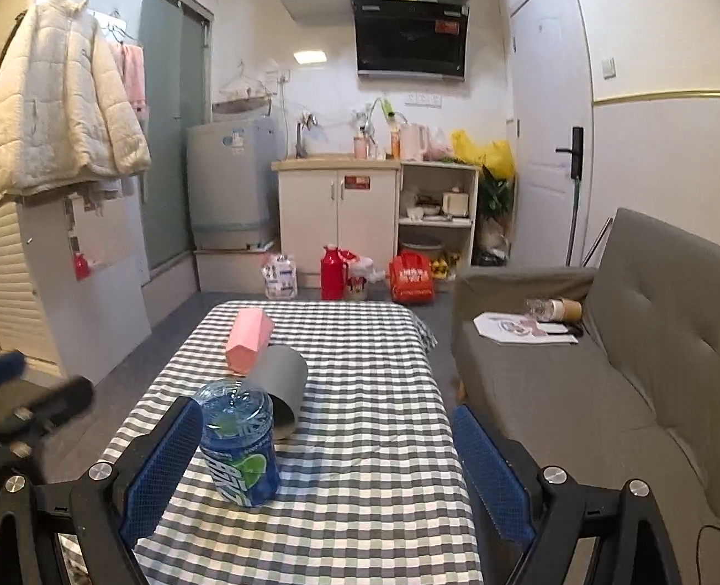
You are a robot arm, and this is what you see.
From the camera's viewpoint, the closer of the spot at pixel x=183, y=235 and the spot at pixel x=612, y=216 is the spot at pixel x=612, y=216.
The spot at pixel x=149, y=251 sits 155 cm from the camera.
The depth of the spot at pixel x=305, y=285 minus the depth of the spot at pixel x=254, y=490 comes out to 187 cm.
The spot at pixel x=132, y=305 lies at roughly 137 cm from the camera.
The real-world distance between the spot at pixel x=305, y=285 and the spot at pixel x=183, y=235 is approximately 84 cm.
